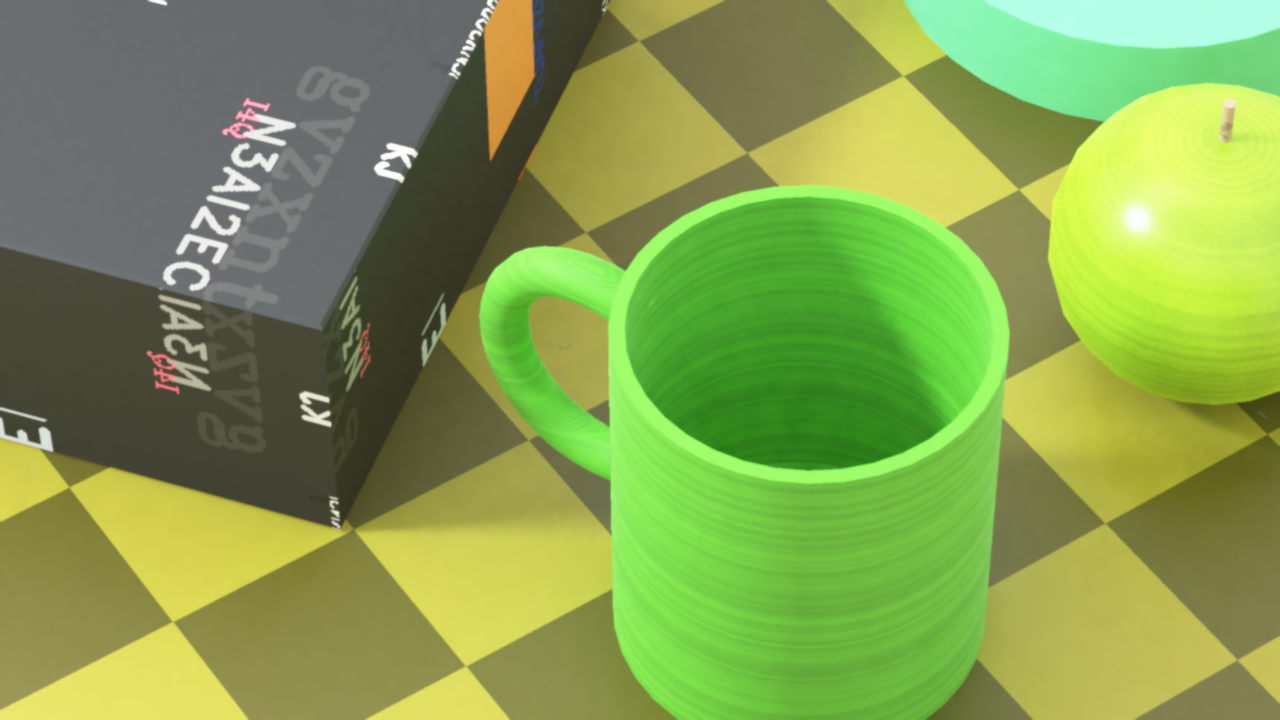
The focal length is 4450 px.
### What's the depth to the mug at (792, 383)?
35.6 inches.

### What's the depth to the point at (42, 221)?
35.0 inches.

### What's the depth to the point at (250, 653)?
35.3 inches.

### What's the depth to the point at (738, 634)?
33.6 inches.

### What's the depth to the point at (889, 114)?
39.2 inches.

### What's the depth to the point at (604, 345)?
37.4 inches.

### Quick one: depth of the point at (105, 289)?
34.8 inches.

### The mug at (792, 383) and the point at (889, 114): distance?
4.4 inches.

